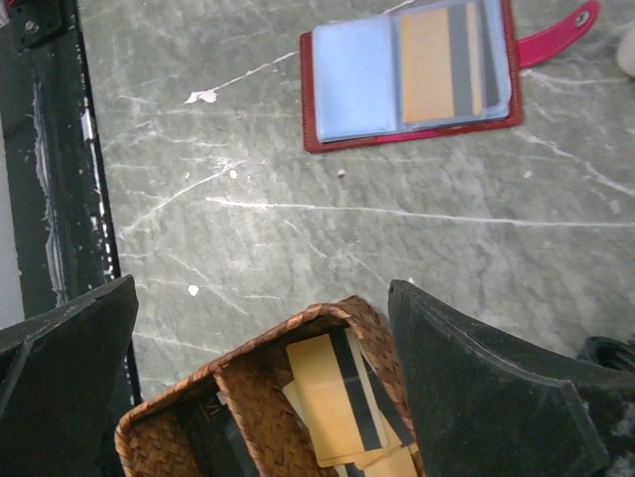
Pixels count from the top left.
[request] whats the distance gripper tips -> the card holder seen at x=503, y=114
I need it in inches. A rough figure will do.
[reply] ~10 inches
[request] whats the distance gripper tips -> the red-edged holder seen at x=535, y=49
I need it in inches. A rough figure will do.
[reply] ~11 inches
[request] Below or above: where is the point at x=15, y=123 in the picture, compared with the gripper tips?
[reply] above
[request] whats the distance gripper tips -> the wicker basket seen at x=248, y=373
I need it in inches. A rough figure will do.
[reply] ~7 inches
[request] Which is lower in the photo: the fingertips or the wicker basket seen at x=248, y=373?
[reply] the wicker basket seen at x=248, y=373
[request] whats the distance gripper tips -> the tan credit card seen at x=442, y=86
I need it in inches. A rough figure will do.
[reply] ~10 inches
